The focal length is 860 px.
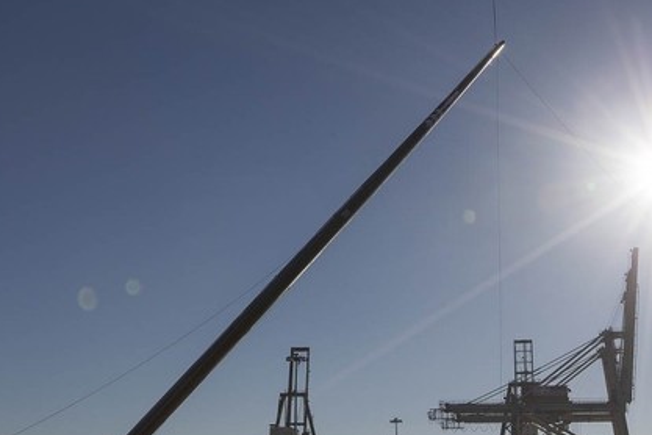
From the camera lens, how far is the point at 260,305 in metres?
24.6

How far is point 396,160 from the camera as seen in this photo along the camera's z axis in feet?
93.9

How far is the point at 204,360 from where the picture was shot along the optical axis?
76.0 feet

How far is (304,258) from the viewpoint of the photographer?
26.0 meters

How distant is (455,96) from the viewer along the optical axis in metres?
31.9
